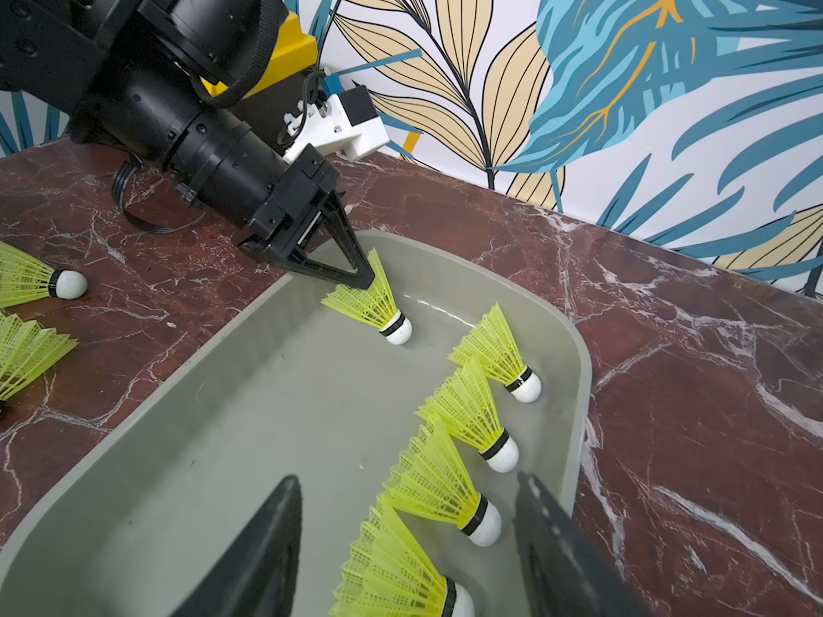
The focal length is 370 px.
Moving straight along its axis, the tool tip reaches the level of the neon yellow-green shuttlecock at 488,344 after 0.195 m.
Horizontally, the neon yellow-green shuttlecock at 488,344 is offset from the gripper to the right.
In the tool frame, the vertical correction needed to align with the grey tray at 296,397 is 0.134 m down.
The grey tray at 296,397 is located 0.242 m from the end effector's fingertips.
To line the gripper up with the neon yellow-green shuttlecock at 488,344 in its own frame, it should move 0.066 m right and 0.095 m down.
